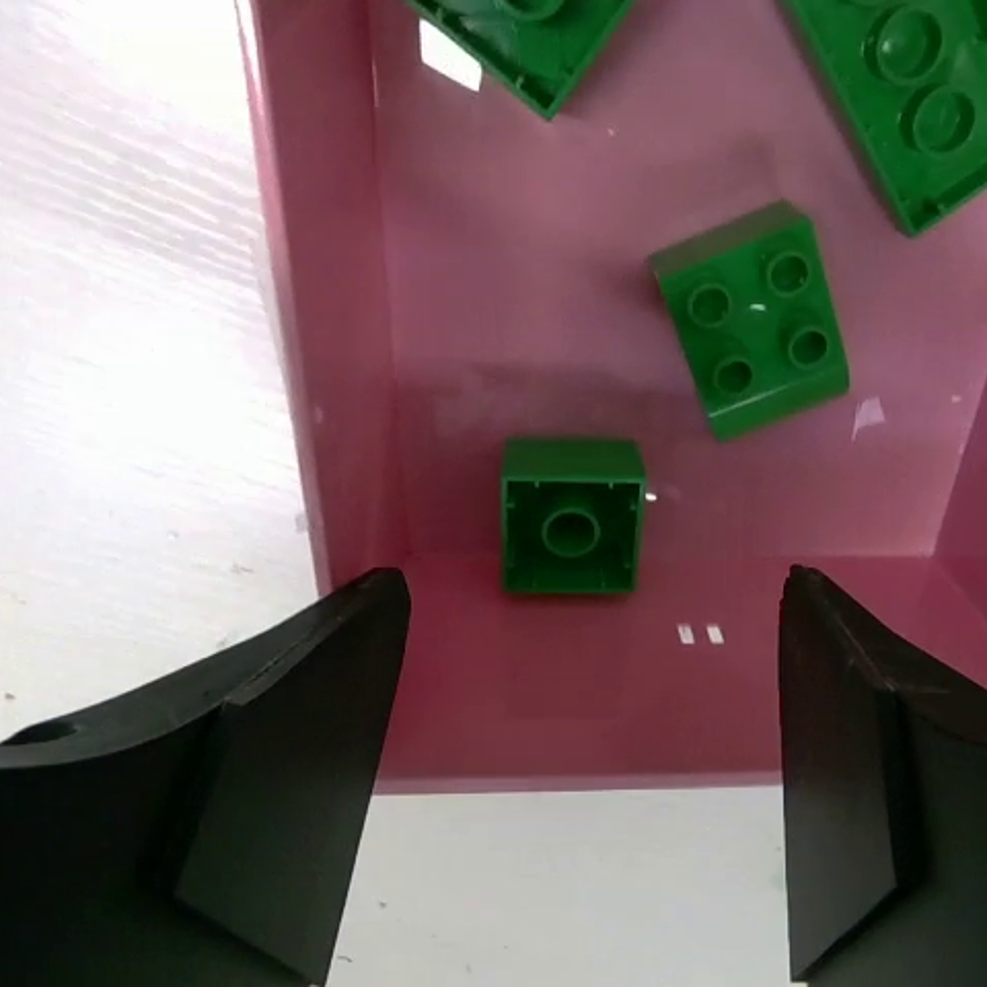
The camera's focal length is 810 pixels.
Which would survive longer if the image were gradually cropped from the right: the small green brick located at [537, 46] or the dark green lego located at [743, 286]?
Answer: the small green brick
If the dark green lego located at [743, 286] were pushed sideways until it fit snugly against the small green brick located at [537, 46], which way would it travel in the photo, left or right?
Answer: left
